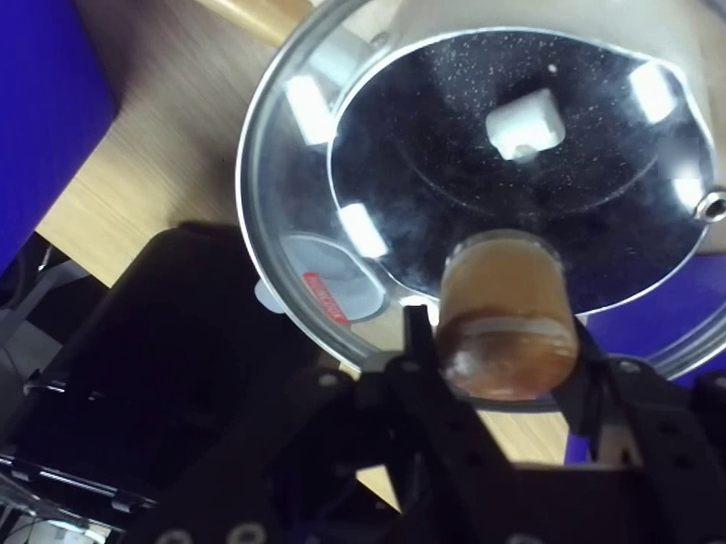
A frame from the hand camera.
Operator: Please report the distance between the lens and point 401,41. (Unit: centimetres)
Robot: 14 cm
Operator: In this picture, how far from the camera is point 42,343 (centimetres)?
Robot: 249 cm
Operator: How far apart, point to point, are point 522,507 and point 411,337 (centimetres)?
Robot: 7 cm
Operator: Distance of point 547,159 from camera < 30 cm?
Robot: yes
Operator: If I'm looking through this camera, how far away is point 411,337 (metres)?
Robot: 0.14 m
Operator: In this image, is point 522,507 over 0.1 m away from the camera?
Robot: no
